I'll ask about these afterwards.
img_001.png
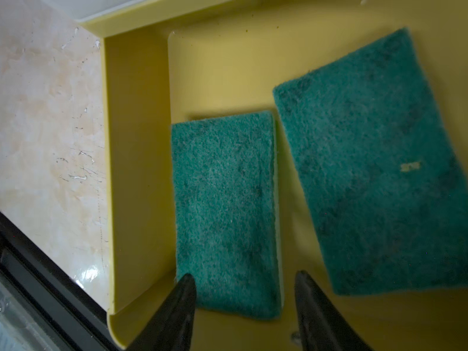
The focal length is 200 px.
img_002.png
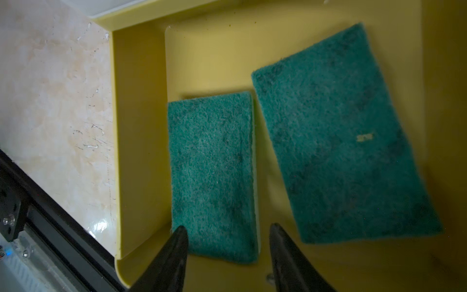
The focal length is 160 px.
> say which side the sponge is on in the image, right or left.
Right
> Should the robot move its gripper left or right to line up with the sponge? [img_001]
Right
